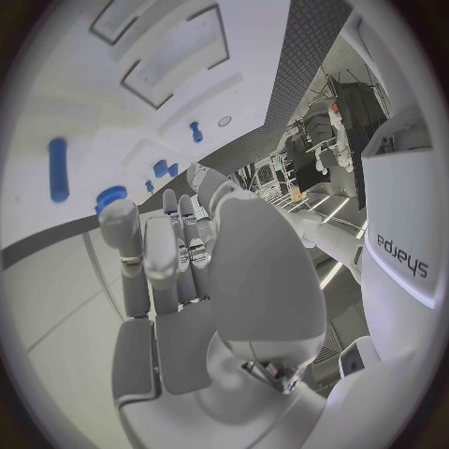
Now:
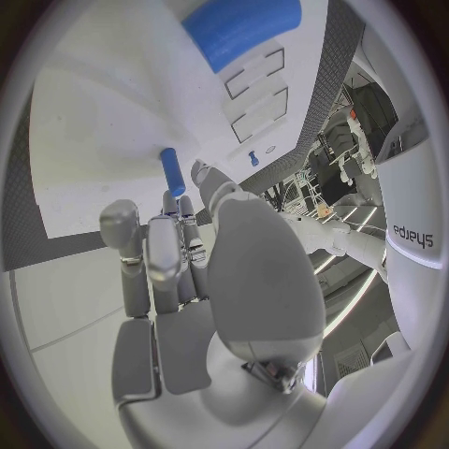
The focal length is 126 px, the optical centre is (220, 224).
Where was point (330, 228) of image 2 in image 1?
[300, 219]
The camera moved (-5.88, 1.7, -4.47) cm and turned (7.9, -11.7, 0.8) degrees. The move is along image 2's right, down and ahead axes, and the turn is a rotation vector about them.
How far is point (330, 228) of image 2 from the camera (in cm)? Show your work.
Match in image 1: (300, 219)
Lens distortion: too large to triangulate
Depth by eye ~ 39.3 cm
